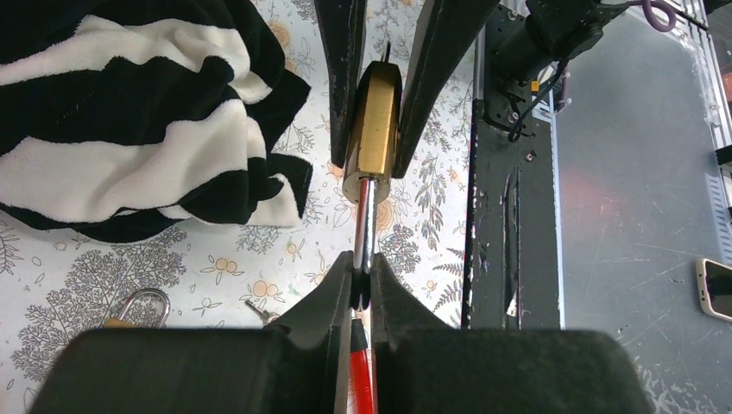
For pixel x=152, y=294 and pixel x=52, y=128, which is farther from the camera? Pixel x=152, y=294.
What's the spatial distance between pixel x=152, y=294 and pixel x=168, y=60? 165 mm.
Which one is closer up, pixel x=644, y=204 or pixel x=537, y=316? Pixel x=537, y=316.
